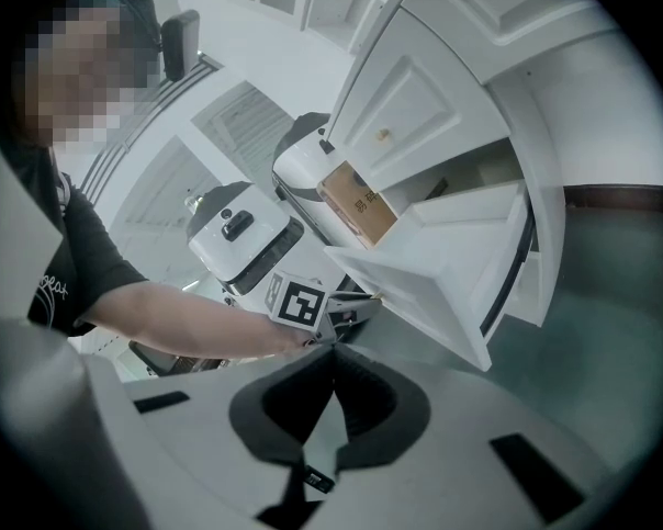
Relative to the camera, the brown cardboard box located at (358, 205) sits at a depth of 0.587 meters.
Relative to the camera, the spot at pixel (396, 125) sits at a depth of 0.241 meters.
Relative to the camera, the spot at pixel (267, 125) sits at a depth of 2.335 meters.
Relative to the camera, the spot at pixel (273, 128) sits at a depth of 2.521 meters.
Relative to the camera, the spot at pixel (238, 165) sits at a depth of 2.635 meters.
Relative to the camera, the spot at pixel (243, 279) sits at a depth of 0.742 meters.
